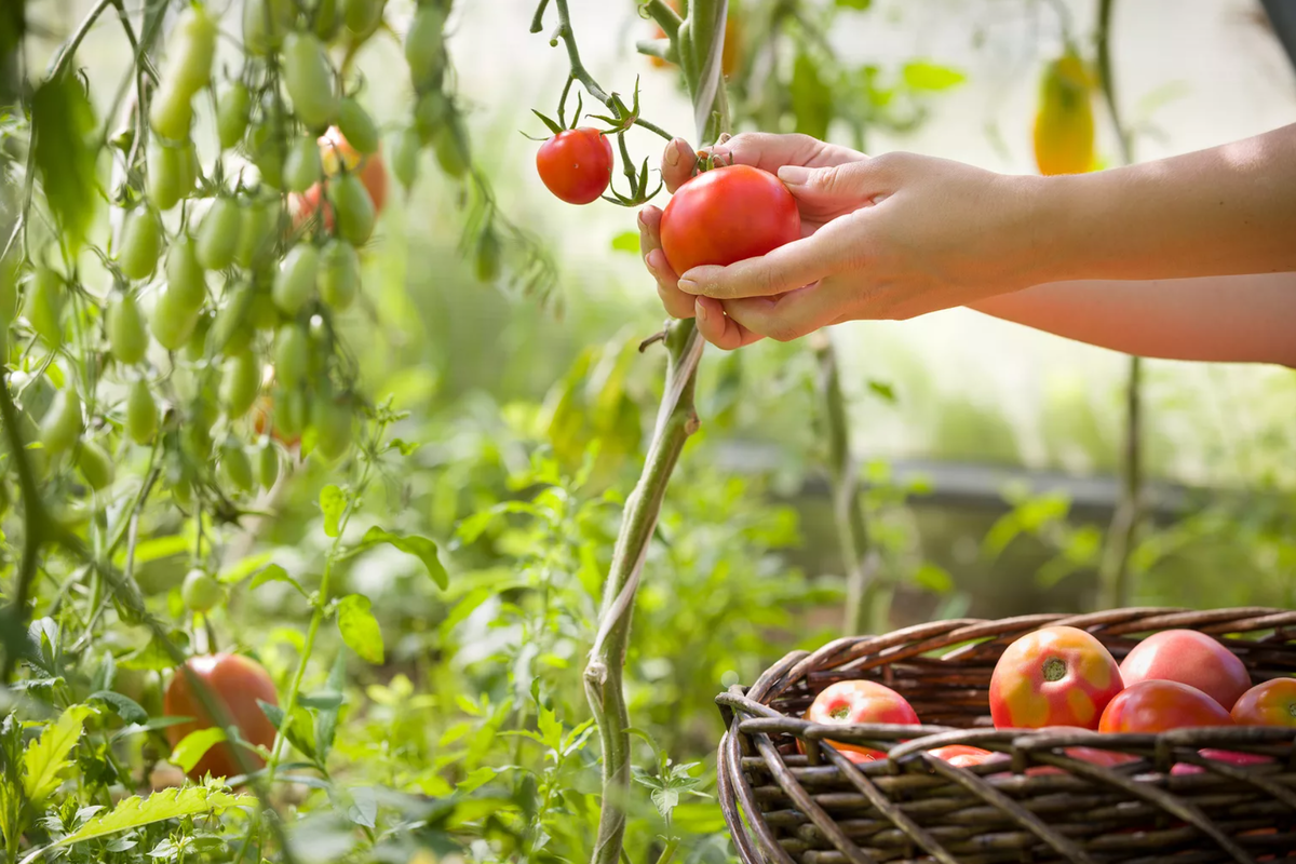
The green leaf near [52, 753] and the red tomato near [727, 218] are 18.6 inches apart.
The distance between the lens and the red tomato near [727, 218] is 29.8 inches.
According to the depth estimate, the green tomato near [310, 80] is 28.4 inches from the camera.
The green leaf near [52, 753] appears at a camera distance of 30.6 inches.
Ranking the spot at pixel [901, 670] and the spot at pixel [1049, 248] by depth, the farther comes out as the spot at pixel [901, 670].
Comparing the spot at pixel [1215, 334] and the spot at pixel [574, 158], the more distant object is the spot at pixel [1215, 334].
